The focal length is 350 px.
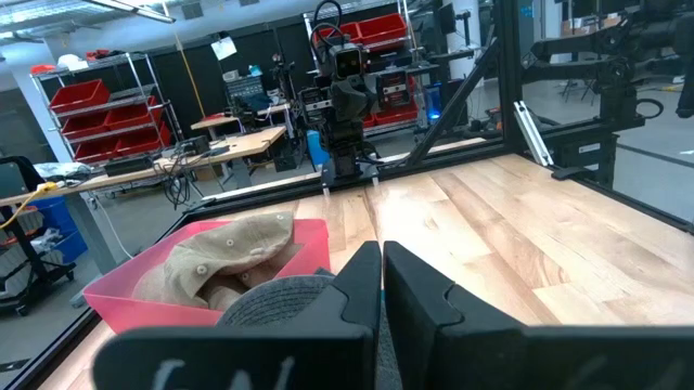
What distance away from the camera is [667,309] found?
30.8 cm

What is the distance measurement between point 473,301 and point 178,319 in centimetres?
35.9

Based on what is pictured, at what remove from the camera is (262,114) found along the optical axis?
10.988 feet

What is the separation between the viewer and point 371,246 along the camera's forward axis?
0.323ft

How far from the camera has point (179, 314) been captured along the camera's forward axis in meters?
0.345

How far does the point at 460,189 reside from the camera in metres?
0.643

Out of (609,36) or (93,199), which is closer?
(609,36)

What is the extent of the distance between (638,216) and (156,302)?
58.0cm

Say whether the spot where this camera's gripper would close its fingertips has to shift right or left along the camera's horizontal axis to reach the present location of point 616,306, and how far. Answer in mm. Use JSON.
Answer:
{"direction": "right", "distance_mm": 237}

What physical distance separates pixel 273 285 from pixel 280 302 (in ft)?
0.046

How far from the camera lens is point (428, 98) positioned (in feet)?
11.931

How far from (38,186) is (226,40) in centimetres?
249.2

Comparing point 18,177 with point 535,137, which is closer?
point 535,137

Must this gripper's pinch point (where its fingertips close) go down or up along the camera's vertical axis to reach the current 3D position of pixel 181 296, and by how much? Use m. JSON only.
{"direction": "down", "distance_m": 0.077}

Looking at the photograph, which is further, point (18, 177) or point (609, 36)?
point (18, 177)

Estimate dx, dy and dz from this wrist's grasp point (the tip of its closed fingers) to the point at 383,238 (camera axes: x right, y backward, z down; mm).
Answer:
(39, -413, 41)

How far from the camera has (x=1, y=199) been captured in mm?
2075

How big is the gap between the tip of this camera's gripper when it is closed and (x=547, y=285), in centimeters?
32.7

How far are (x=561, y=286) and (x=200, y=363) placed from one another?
404 millimetres

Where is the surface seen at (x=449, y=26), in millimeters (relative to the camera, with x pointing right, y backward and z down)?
(1003, -3519, -1735)

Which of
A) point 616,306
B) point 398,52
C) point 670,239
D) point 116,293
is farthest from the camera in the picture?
point 398,52

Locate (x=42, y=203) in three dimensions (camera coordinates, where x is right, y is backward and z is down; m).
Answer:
(-2.448, -2.767, 0.037)

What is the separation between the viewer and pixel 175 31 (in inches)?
158.13

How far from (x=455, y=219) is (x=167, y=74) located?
4.445m

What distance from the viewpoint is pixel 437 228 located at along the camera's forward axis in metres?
0.522

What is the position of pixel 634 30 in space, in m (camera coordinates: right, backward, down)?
(0.551, -0.672, -0.324)

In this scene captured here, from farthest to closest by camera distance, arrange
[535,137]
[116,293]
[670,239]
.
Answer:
[535,137] > [116,293] > [670,239]
